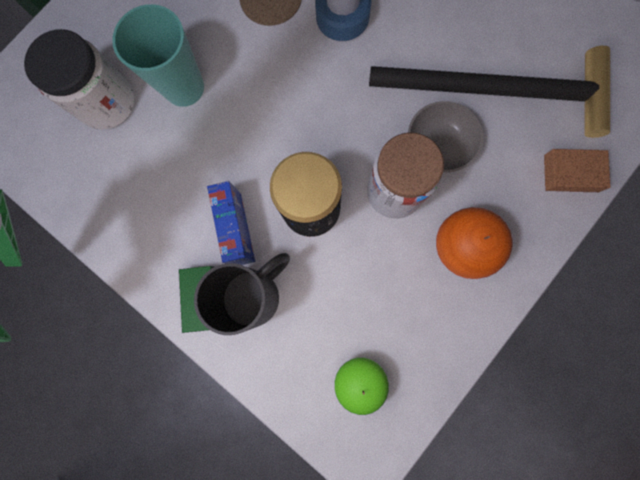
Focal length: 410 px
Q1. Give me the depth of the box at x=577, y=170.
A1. 49.2 cm

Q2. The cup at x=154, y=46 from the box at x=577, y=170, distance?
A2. 53.3 cm

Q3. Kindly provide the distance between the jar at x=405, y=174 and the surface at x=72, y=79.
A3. 37.3 cm

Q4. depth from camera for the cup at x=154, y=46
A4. 50.0 cm

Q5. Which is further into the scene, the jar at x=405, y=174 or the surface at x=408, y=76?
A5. the surface at x=408, y=76

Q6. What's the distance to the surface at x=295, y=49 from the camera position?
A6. 55.3 cm

